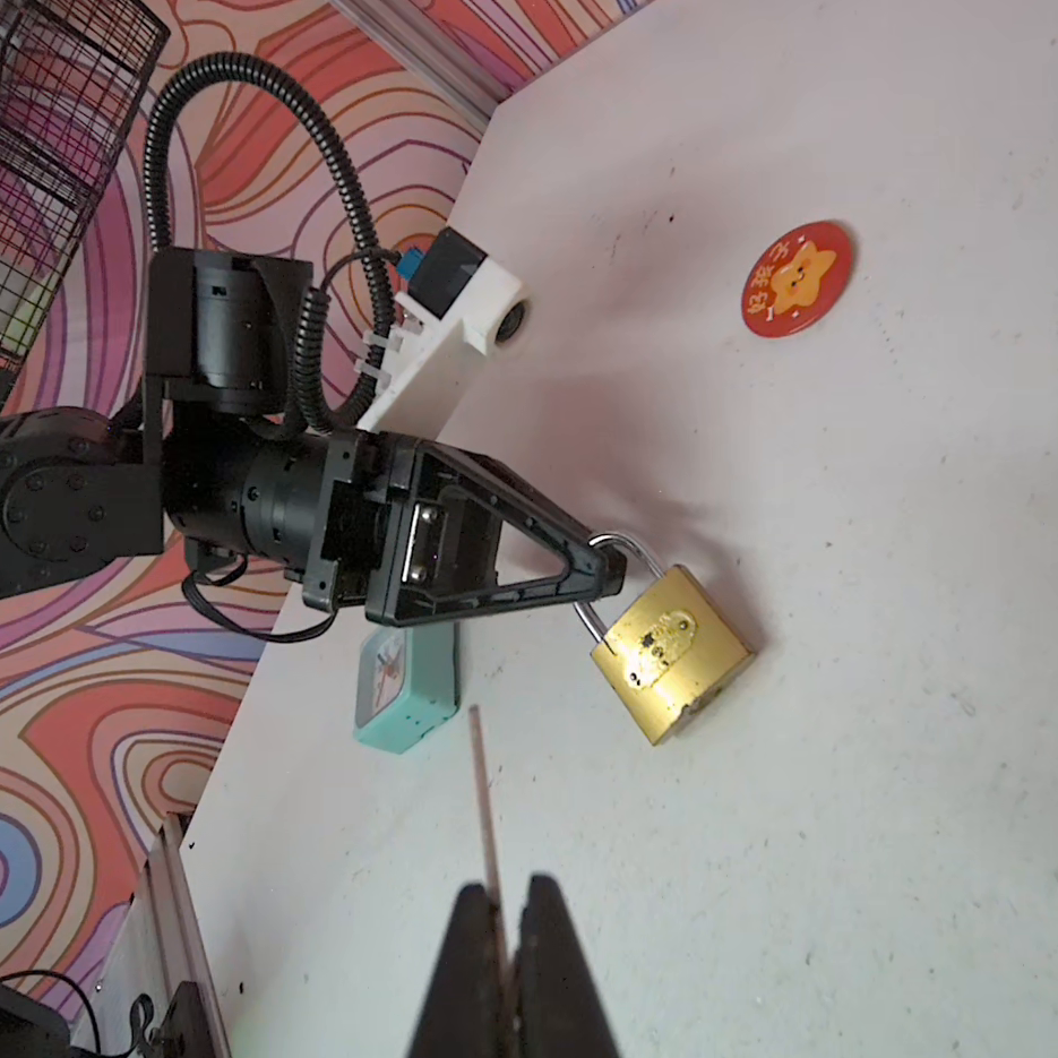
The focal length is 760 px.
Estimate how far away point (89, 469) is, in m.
0.293
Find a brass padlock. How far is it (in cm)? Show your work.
Pixel: (672, 651)
Edge pixels: (596, 663), (697, 583)
Apparent span = √((697 - 596)² + (663 - 583)²) = 129 px
Actual span ≈ 4.5 cm
Depth = focal length · actual span / apparent span = 760 · 4.5 / 129 = 26.5 cm
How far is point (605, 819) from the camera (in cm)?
29.0
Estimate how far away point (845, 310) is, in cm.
29.4
